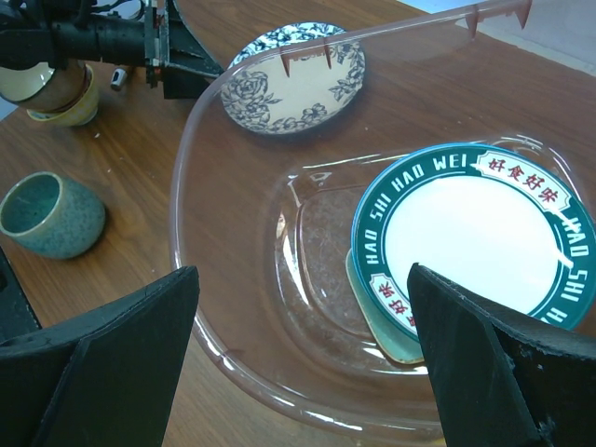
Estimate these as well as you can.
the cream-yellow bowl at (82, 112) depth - 0.588 m
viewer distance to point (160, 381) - 0.111 m
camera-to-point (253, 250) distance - 0.447 m
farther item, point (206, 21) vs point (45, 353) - point (206, 21)
